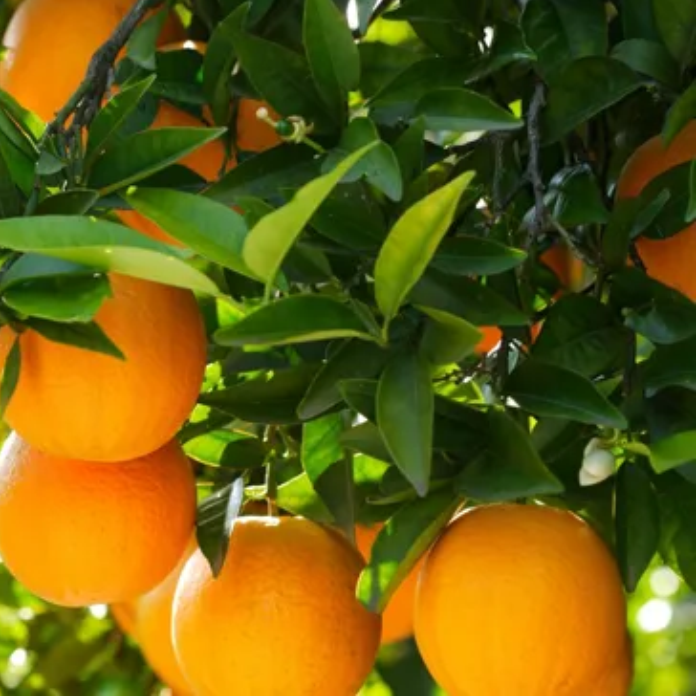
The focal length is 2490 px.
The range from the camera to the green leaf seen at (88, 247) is 0.741 m.
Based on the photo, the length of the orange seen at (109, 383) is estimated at 0.073 m.
